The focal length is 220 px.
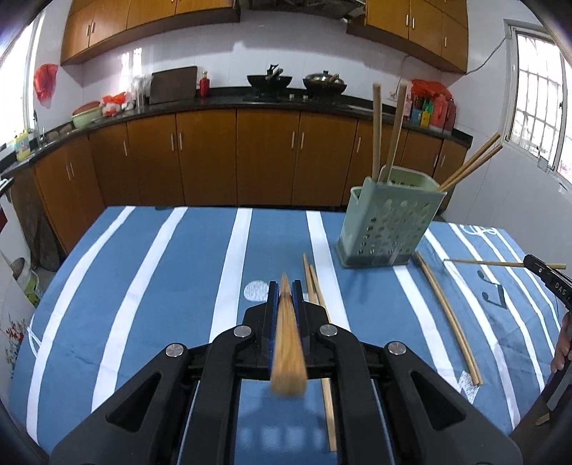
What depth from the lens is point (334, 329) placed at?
0.246ft

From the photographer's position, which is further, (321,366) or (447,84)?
(447,84)

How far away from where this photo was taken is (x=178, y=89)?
1.341 m

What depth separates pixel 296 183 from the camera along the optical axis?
1.459 meters

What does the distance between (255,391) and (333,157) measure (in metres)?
1.396

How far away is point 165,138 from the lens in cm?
113.7

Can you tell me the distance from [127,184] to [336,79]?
64.48 inches

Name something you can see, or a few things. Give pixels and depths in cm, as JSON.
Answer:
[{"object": "wooden chopstick", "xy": [288, 352], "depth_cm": 6.5}, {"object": "perforated green plastic holder", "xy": [388, 224], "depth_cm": 27.0}]

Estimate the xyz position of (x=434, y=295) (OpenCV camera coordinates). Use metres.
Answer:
(0.233, 0.099, 0.277)

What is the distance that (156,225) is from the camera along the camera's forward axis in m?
0.351

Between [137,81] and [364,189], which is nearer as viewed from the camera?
[364,189]

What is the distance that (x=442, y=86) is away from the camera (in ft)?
4.425

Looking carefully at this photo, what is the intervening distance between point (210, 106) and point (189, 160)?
374 millimetres

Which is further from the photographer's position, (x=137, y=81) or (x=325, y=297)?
(x=137, y=81)

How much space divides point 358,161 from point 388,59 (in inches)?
44.99

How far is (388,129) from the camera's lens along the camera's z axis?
1259mm

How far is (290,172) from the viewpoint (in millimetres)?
1401

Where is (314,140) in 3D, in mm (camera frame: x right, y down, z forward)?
(183, -572, 1283)
